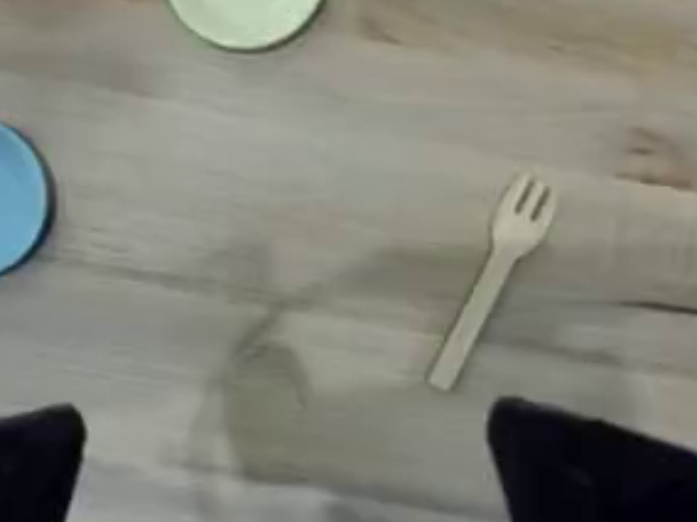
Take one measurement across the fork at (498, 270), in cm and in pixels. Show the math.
True size ≈ 11.3 cm
Edges: (446, 390), (539, 179)
Size in pixels = √((539 - 446)² + (390 - 179)²) = 231 px
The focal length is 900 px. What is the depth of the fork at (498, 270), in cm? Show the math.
Distance = focal length × true size / size in pixels = 900 × 11.3 / 231 = 44.0 cm
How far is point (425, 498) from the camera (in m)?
0.452
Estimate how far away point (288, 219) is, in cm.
44.5
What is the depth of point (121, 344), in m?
0.452
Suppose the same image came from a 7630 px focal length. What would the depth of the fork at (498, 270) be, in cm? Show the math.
Distance = focal length × true size / size in pixels = 7630 × 11.3 / 231 = 373.2 cm
